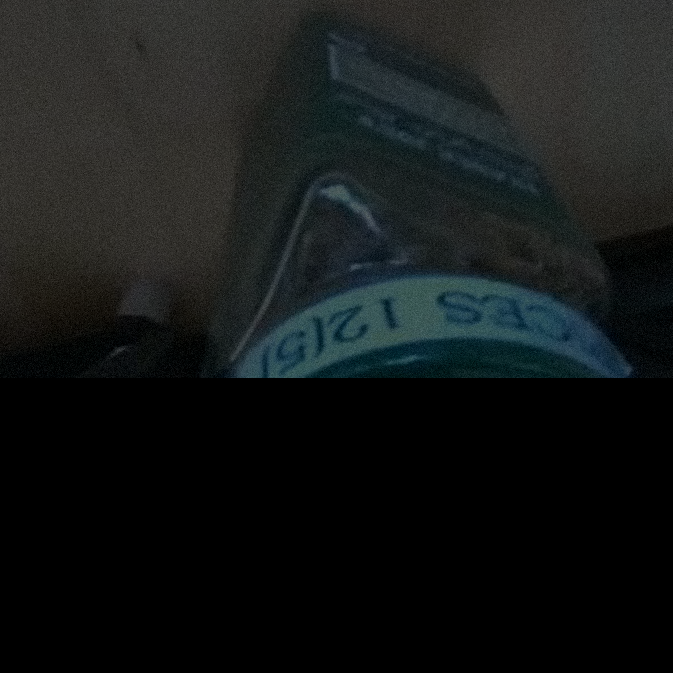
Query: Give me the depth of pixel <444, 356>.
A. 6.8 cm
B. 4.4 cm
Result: A. 6.8 cm
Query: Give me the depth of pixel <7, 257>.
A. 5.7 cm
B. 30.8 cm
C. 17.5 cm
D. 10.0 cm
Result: C. 17.5 cm
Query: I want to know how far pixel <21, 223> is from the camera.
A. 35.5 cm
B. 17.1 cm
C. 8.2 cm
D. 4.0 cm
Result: B. 17.1 cm
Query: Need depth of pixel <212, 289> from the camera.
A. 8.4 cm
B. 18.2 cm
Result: B. 18.2 cm
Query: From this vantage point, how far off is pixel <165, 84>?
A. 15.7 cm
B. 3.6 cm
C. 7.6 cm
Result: A. 15.7 cm
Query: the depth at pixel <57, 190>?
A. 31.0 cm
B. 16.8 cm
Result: B. 16.8 cm
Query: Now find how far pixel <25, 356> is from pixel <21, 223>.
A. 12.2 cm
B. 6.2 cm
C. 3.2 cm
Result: C. 3.2 cm
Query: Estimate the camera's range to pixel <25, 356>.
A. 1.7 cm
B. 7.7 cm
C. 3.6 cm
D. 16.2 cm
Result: D. 16.2 cm
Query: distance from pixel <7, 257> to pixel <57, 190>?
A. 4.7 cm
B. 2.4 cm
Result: B. 2.4 cm
